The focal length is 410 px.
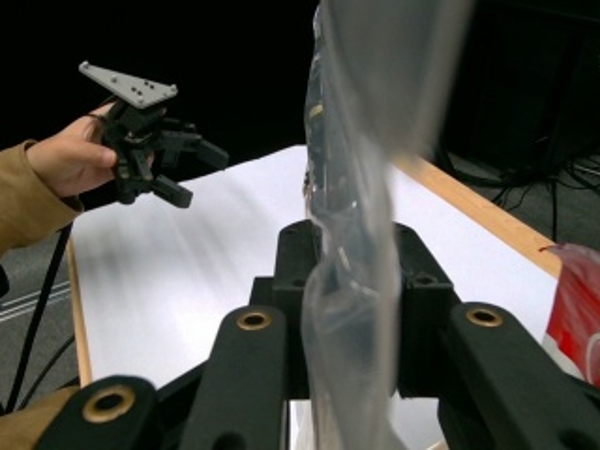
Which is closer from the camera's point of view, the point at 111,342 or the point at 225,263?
the point at 111,342

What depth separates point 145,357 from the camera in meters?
0.436

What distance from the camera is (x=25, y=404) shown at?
111.0 centimetres

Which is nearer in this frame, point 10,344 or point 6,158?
point 6,158

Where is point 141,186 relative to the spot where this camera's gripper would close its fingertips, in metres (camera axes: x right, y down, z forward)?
(-0.176, -0.047, 0.315)

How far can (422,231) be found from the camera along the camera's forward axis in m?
0.555

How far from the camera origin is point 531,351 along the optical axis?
61 mm

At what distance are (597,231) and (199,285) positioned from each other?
158.3 cm

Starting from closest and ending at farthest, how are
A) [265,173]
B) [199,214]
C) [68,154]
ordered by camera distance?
[68,154] < [199,214] < [265,173]

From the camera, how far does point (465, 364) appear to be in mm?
64

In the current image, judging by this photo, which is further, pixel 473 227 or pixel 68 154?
pixel 473 227

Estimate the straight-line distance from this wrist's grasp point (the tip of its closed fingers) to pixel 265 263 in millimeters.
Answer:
425

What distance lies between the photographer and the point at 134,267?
542 millimetres

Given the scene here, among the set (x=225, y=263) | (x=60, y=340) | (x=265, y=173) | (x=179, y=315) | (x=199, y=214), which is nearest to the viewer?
(x=179, y=315)

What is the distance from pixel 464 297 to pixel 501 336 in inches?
16.97

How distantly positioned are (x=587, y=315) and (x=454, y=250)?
0.286 m

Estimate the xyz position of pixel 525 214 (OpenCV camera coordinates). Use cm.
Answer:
(89.6, -4.1, 158.9)

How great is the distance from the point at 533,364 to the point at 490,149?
1.865m

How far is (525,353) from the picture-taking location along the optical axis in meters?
0.061

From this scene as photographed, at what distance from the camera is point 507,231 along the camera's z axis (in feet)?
1.812

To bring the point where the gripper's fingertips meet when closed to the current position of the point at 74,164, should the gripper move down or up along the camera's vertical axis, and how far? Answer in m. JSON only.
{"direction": "up", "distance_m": 0.071}

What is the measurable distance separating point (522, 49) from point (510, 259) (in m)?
1.240

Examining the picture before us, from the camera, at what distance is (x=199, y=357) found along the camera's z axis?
0.430 meters

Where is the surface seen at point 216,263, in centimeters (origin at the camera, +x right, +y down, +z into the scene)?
(-10.9, 5.0, 53.6)

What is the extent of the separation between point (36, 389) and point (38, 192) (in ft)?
3.203

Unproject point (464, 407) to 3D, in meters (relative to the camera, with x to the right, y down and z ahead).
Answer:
(0.028, 0.031, 0.067)

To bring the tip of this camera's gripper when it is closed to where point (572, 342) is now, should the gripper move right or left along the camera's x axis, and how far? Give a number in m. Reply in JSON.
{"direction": "right", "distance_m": 0.166}
